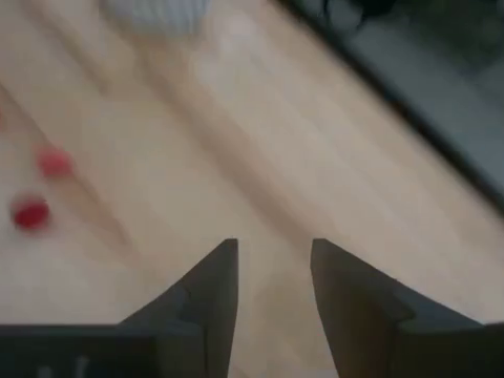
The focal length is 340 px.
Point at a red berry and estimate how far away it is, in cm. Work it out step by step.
Pixel: (32, 214)
Endpoints: (12, 212), (49, 212)
Apparent size = 49 − 12 = 37 px
Actual size ≈ 2.9 cm
Depth = focal length × actual size / apparent size = 340 × 2.9 / 37 = 26.6 cm
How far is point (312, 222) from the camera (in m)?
0.364
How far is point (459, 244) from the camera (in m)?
0.422
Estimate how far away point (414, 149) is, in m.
0.480
